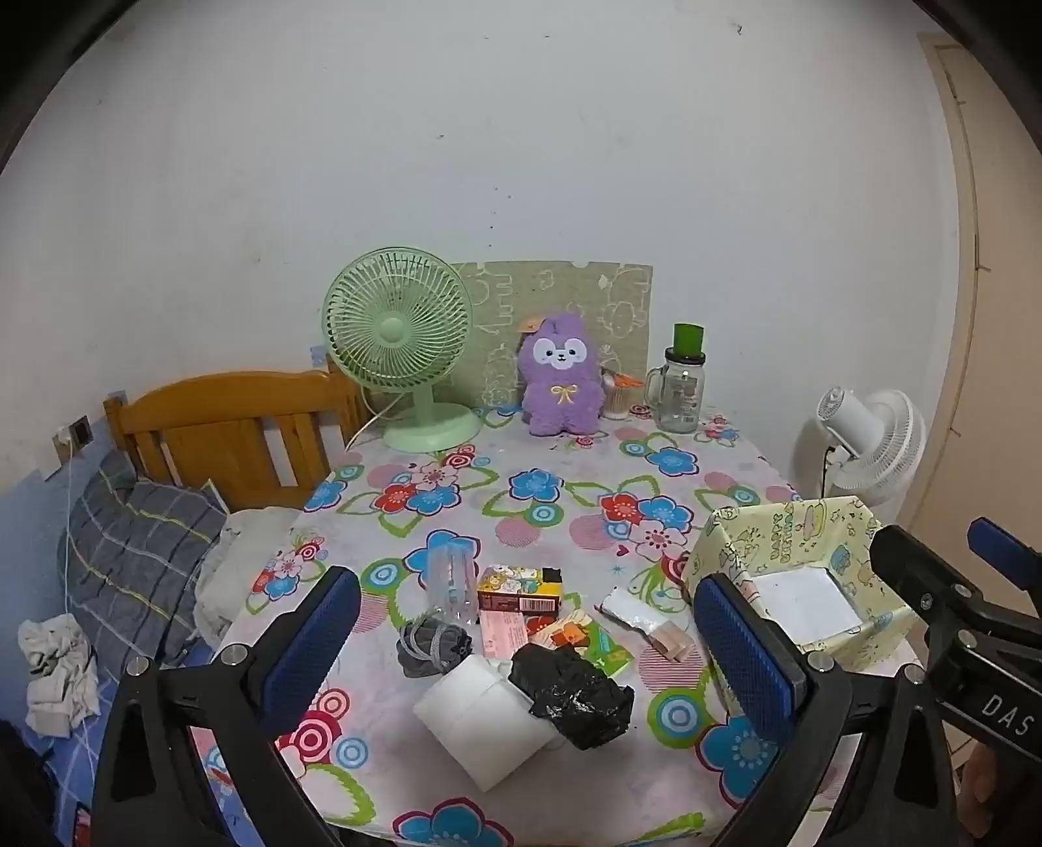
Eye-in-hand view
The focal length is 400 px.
Would rotating the camera to the right push the pale storage bin seen at column 830, row 533 further from the centre of view?
A) yes
B) no
B

If the purple plush were set centered on the black plastic bag seen at column 570, row 692, would some of the black plastic bag seen at column 570, row 692 still show around it when seen from above?
A) yes
B) no
B

If the black plastic bag seen at column 570, row 692 were laid flat and centered on top of the purple plush, would it overhang the edges?
A) no
B) yes
A

